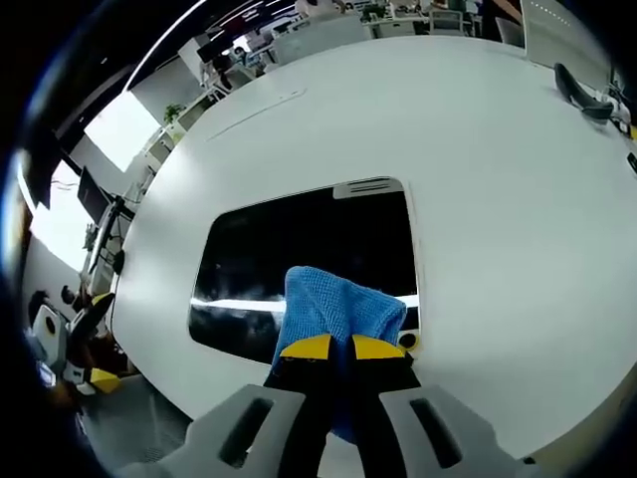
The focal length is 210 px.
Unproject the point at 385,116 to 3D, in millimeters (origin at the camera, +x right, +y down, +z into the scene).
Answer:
(74, -168, 235)

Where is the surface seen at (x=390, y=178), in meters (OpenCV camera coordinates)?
(0.054, -0.057, 0.175)

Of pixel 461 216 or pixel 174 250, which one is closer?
pixel 461 216

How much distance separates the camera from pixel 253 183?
25.9 cm

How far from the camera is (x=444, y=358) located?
104mm

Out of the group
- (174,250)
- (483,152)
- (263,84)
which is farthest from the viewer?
(263,84)

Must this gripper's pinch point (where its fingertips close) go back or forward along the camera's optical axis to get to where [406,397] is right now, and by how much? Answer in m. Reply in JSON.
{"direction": "back", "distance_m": 0.073}

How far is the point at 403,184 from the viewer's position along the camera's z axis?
0.168 m

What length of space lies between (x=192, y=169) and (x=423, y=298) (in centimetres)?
53.4

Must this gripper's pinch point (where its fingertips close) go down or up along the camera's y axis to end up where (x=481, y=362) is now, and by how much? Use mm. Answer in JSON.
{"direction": "down", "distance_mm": 23}

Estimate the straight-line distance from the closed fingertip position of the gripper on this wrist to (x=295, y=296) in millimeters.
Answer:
39

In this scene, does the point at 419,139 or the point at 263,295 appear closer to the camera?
the point at 263,295

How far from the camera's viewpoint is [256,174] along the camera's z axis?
10.57 inches

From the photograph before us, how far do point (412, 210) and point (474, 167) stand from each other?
86mm

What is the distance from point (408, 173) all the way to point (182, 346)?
1.024 ft

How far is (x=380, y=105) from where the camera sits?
0.831 ft

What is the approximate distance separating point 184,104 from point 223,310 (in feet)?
17.109

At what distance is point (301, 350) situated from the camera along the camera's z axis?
0.087 metres

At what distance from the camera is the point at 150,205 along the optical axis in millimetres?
466

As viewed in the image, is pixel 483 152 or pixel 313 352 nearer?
pixel 313 352

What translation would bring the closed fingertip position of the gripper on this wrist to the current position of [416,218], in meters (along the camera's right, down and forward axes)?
(0.056, -0.074, 0.025)

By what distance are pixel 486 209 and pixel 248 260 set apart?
0.219 metres

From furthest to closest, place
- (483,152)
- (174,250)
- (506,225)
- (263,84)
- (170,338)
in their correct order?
(263,84)
(174,250)
(170,338)
(483,152)
(506,225)

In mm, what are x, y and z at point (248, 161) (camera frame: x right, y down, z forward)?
(-130, -128, 298)

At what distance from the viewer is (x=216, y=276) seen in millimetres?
200

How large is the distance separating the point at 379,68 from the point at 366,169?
366mm

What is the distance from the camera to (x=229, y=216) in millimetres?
237
